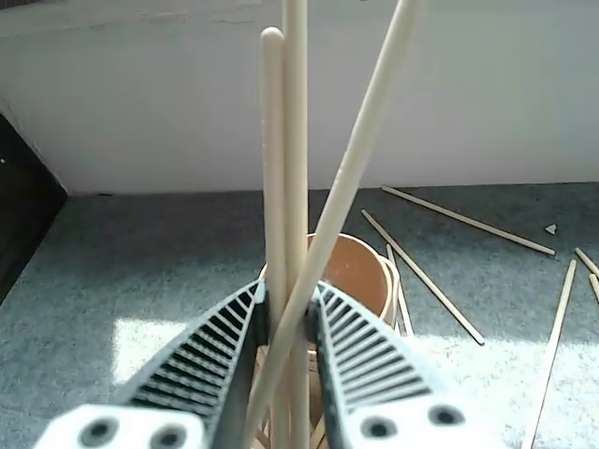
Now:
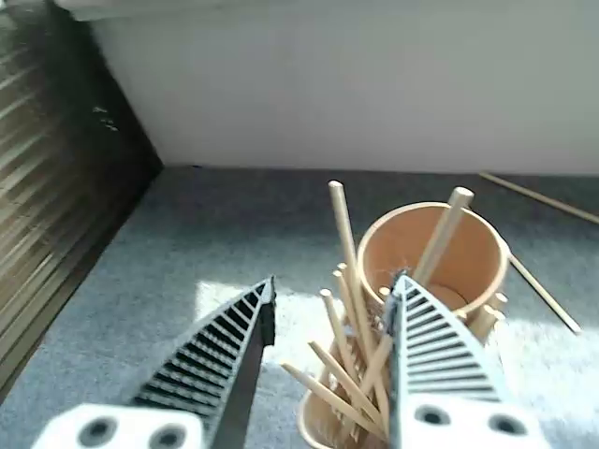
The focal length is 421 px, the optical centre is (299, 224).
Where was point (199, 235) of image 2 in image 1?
[113, 269]
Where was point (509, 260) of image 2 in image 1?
[416, 273]
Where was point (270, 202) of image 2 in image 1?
[188, 228]
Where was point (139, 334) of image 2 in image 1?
[52, 383]
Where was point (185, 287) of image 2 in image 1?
[101, 327]
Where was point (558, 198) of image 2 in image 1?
[456, 211]
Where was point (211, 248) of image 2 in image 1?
[127, 282]
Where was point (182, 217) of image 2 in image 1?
[93, 250]
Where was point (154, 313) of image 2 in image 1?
[66, 360]
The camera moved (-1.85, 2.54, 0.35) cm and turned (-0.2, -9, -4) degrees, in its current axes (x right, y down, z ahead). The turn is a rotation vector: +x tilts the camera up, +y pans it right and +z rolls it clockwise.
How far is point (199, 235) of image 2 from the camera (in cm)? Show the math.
Match in image 1: (113, 269)
Lens distortion: small
Corrected for the turn = (113, 269) rotated by (0.2, 9, 4) degrees = (185, 255)
Disparity in y = 255 - 235 = 20 px
Pixels from centre = 255 - 224 = 31 px
Depth = (focal length × move down - pixels from centre × move ahead) / disparity = (421 × 2.54 - 31 × 0.35) / 20 = (1069.34 - 10.85) / 20 = 1058.49 / 20 = 52.9 cm
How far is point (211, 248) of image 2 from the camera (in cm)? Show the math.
Match in image 1: (127, 282)
Lens distortion: small
Corrected for the turn = (127, 282) rotated by (0.2, 9, 4) degrees = (197, 268)
Disparity in y = 268 - 248 = 20 px
Pixels from centre = 268 - 224 = 44 px
Depth = (focal length × move down - pixels from centre × move ahead) / disparity = (421 × 2.54 - 44 × 0.35) / 20 = (1069.34 - 15.4) / 20 = 1053.94 / 20 = 52.7 cm
